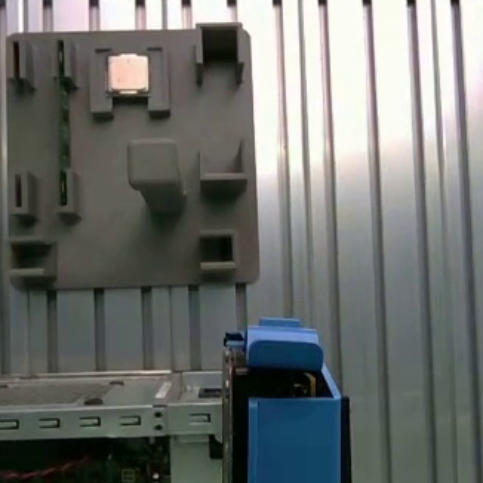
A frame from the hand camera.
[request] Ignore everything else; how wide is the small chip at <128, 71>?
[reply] 0.034 m.
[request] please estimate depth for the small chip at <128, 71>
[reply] 0.478 m.
